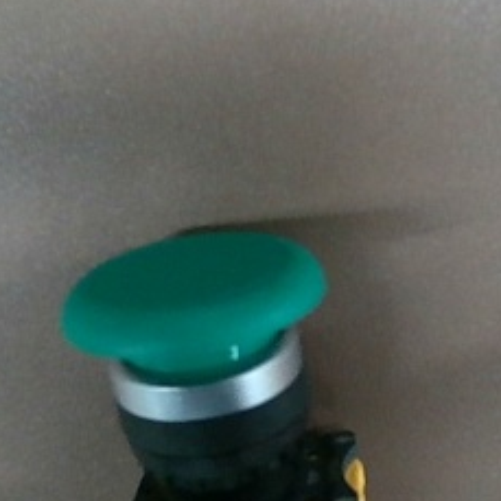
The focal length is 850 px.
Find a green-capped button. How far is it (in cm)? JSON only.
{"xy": [189, 309], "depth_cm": 11.7}
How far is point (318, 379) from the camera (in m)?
0.15
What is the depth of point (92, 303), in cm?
12.1
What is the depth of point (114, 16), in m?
0.13
